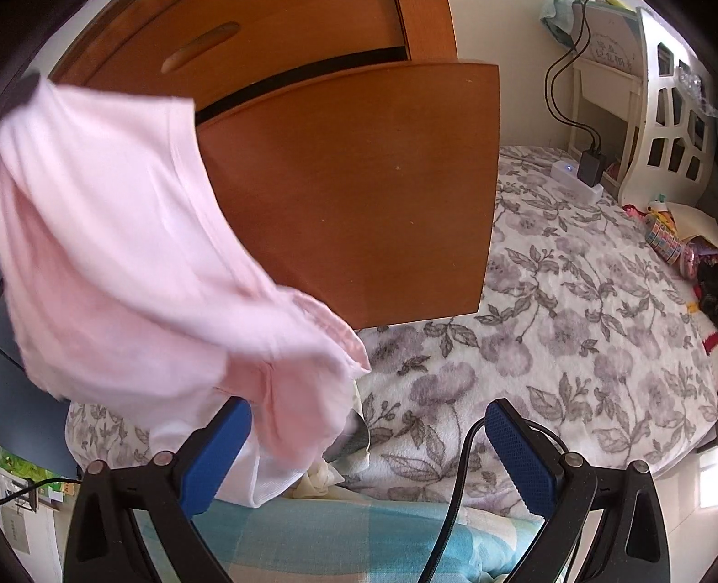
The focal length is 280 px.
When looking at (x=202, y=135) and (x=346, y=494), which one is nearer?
(x=202, y=135)

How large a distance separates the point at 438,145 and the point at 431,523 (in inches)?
7.56

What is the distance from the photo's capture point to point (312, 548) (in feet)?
0.304

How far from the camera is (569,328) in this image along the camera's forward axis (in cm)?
26.2

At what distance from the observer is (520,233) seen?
14.53 inches

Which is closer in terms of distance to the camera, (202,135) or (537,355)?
(202,135)

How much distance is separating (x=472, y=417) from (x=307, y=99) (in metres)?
0.272

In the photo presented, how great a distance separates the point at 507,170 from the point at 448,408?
0.490m

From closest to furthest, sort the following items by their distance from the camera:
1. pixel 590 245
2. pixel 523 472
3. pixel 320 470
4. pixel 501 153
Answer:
pixel 523 472, pixel 320 470, pixel 590 245, pixel 501 153

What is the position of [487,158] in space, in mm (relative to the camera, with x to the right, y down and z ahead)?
(50, -54, 94)

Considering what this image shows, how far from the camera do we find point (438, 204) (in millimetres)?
112

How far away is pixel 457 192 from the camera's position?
0.353ft

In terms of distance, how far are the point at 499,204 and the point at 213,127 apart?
17.83 inches

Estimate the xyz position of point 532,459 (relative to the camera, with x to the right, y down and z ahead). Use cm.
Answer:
(5.5, 5.2, 6.4)

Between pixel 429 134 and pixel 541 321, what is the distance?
11.11 inches

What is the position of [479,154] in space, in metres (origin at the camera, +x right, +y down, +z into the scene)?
(0.046, -0.054, 0.093)

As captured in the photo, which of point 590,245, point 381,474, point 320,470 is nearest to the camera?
point 320,470

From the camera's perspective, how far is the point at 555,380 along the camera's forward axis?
23.3 cm

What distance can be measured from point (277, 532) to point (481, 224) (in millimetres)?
188

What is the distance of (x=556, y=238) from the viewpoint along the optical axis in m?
0.349

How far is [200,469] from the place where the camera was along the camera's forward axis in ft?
0.205

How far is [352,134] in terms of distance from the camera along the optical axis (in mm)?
90

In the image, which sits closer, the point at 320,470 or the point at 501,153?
the point at 320,470
